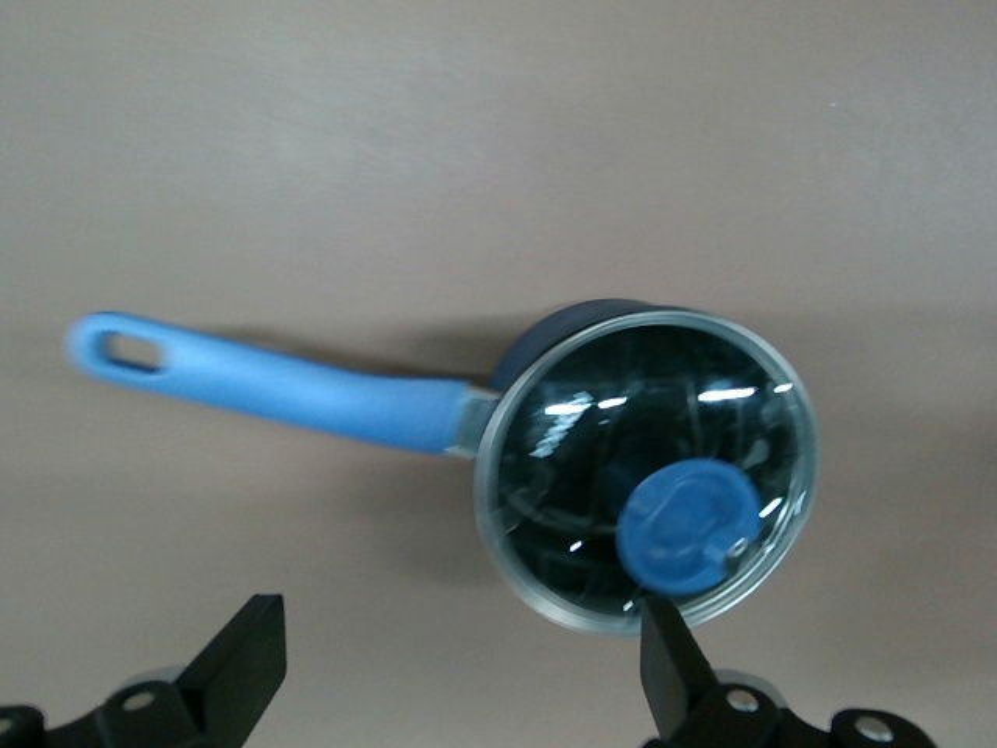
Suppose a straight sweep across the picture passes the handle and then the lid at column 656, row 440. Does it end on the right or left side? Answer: Right
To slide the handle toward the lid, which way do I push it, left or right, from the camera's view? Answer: Right
